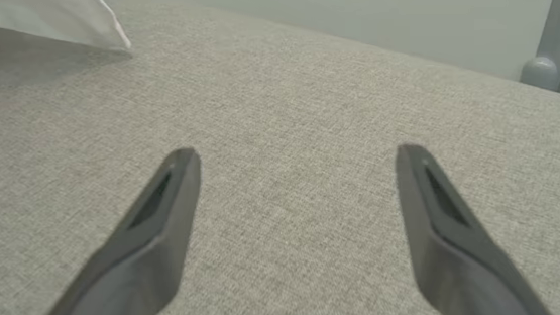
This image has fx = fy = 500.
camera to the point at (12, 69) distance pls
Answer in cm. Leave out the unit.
32.5

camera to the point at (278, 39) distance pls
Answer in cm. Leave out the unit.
33.9

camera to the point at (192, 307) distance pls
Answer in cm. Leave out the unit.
17.7

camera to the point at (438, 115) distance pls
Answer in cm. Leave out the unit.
25.2

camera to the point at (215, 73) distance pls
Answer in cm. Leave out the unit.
29.9

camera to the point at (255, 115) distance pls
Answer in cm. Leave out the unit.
25.9

